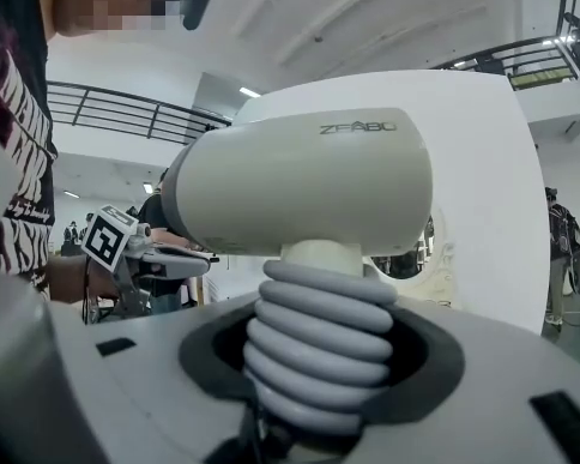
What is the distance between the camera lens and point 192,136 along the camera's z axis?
3244 mm

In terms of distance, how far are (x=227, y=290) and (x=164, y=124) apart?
3.255 metres

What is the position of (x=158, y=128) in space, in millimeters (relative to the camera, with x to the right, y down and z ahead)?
(-2467, -1745, 2674)

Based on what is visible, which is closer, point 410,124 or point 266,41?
point 410,124

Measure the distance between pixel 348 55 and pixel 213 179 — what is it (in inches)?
220.35

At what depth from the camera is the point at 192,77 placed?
2.878 m

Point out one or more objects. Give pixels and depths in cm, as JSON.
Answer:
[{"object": "ribbed grey handle", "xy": [314, 348], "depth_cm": 6.8}]

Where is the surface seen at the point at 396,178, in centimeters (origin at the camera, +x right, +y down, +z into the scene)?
(4.7, -2.3, 6.9)

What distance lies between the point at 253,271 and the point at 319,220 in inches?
78.94

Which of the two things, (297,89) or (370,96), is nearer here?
(370,96)

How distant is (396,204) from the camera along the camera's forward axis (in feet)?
0.240

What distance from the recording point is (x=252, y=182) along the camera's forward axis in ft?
0.286

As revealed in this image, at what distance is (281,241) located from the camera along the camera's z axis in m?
0.099

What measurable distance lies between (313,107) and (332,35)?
3613 mm

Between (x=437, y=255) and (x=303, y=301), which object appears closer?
(x=303, y=301)

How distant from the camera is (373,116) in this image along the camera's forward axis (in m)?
0.075

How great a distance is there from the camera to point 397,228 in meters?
0.081

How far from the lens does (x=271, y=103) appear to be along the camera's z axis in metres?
2.073
